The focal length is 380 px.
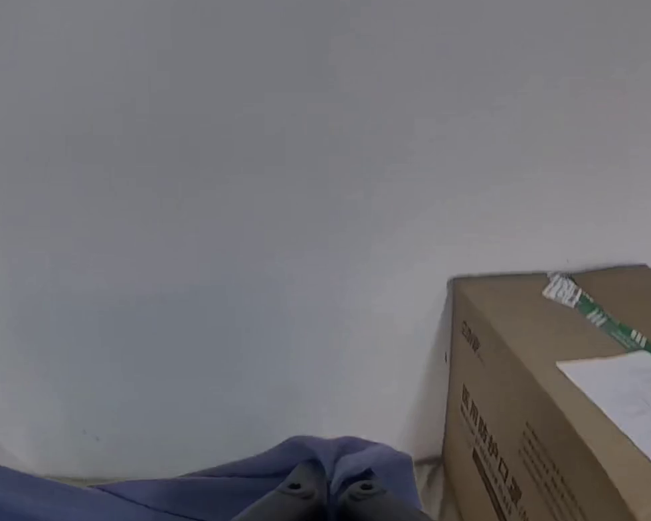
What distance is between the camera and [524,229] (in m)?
0.66

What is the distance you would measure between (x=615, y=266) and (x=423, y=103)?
55.3 cm

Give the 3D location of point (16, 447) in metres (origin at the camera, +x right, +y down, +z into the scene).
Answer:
(-0.931, 0.522, 0.790)

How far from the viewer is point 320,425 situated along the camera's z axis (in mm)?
781

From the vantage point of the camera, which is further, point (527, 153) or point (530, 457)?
point (527, 153)

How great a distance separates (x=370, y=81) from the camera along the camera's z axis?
0.57 meters

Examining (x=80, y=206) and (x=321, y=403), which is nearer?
(x=80, y=206)

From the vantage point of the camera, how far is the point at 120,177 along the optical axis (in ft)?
1.97

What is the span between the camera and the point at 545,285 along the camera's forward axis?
0.64m

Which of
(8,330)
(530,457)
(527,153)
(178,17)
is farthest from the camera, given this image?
(8,330)

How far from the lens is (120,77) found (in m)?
0.55

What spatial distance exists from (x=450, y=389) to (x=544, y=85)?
0.62 m

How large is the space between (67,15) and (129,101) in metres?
0.23

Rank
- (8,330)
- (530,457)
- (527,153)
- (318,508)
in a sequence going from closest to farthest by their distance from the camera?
(318,508)
(530,457)
(527,153)
(8,330)

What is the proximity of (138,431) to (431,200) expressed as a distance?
818 millimetres

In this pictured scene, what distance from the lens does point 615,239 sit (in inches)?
26.02

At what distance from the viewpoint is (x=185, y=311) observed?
0.69m

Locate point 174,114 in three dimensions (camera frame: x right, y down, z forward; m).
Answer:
(-0.247, -0.247, 0.575)

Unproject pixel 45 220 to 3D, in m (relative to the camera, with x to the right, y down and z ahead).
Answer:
(-0.542, -0.094, 0.612)

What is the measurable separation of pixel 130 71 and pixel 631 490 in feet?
2.80

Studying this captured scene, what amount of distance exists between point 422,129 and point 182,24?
0.43 meters

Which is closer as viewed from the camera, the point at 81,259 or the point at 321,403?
the point at 81,259

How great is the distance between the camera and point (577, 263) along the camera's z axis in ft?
2.23
